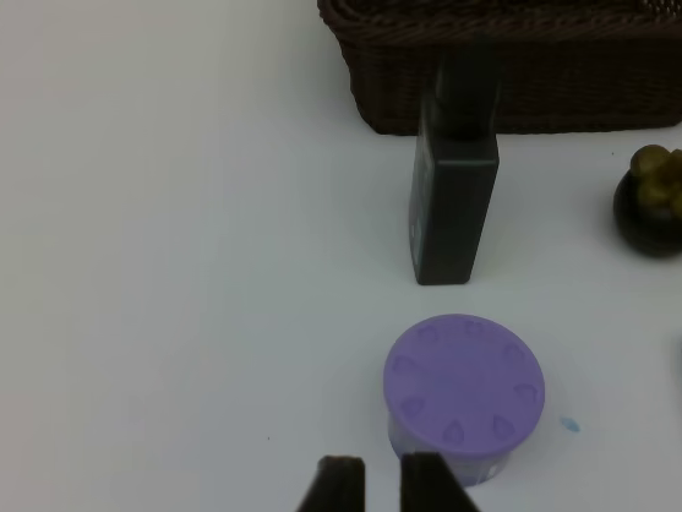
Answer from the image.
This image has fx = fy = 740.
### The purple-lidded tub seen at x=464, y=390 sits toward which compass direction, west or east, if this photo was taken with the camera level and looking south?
west

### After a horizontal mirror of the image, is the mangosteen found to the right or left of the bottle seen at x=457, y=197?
left

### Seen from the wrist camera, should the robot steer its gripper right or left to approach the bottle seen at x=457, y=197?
right

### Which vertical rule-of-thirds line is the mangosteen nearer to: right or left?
right

